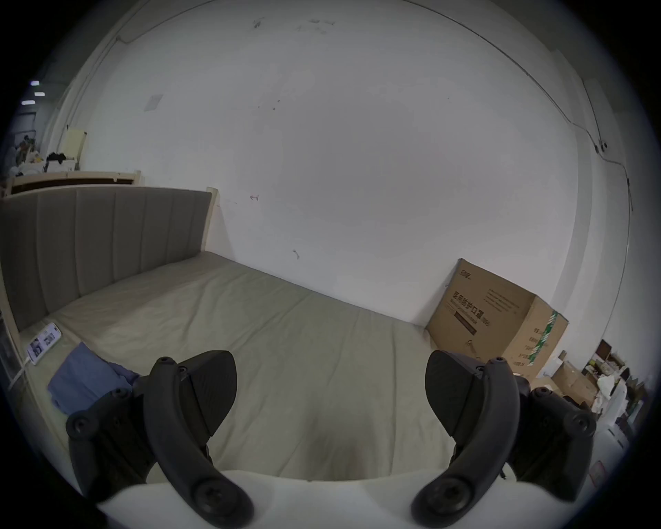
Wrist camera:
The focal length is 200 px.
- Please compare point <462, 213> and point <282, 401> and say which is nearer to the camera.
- Out of point <462, 213> and point <282, 401>, closest to the camera is point <282, 401>.
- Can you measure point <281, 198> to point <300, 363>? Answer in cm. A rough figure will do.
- The distance from point <281, 198> to point <300, 363> is 82 cm.
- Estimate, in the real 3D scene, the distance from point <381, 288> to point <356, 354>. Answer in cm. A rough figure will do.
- The straight-line distance between point <381, 288> and point <356, 354> is 51 cm.
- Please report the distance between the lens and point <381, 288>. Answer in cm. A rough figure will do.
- Along the camera's viewing axis, point <381, 288> is 110 cm out.
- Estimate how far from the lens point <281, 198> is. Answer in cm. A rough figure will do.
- Relative to the camera, point <281, 198> sits at a depth of 100 cm.
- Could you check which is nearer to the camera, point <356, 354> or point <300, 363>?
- Between point <356, 354> and point <300, 363>, the lens is nearest to point <300, 363>.
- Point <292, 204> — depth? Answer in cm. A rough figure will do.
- The camera's distance to point <292, 204> comes out to 101 cm.
